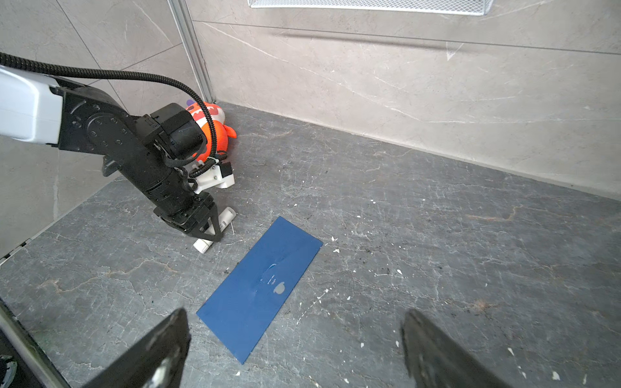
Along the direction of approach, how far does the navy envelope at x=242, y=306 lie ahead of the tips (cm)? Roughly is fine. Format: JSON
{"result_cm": 18}
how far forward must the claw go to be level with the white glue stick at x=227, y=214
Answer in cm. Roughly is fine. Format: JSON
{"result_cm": 34}
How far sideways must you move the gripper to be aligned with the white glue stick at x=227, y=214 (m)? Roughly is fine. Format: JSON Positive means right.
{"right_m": -0.14}
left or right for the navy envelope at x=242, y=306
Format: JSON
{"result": "left"}
